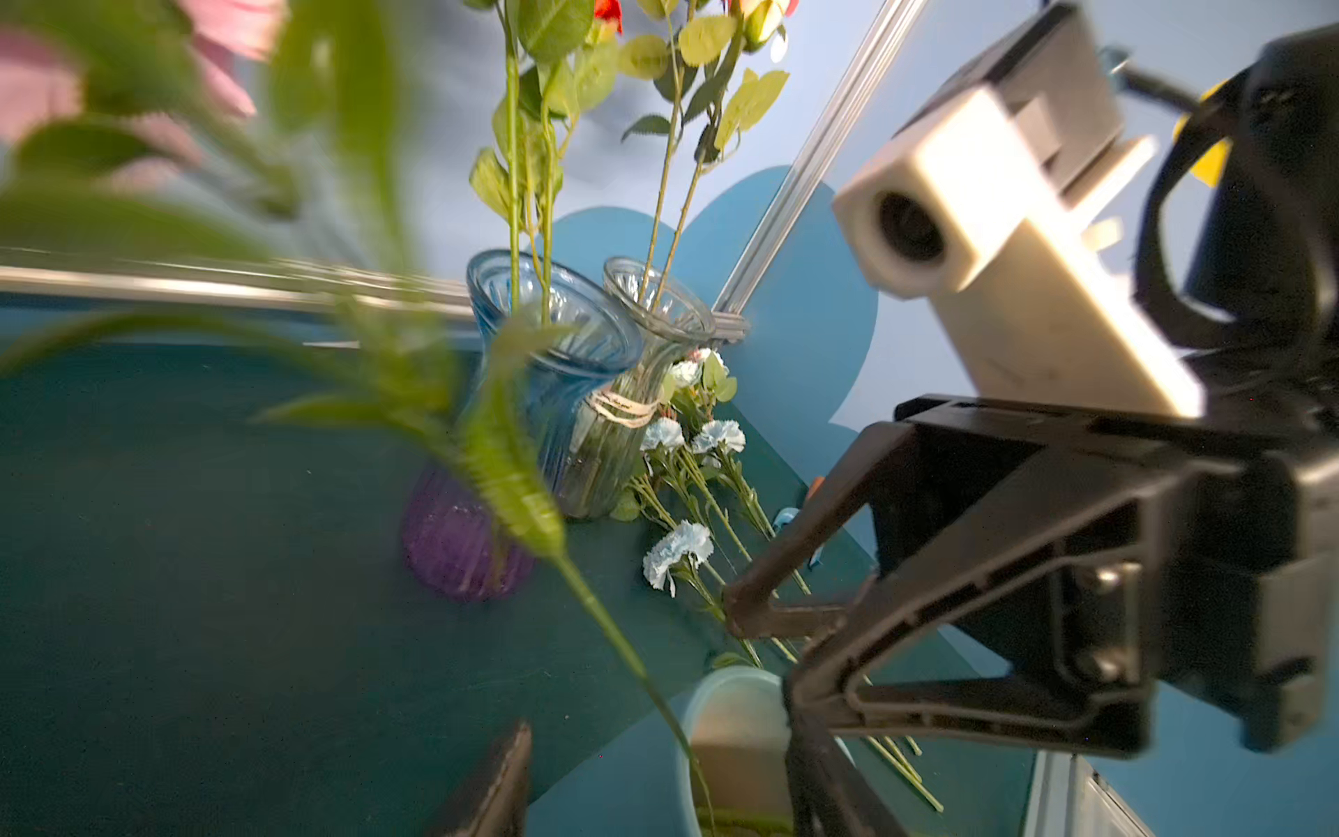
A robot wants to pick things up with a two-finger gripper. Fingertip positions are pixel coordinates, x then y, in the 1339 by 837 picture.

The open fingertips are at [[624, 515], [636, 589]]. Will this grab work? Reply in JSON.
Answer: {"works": false, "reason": "misses"}

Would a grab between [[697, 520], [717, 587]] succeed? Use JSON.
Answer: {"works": false, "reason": "slips"}

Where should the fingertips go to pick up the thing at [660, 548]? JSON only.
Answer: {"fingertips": [[662, 517], [679, 589]]}

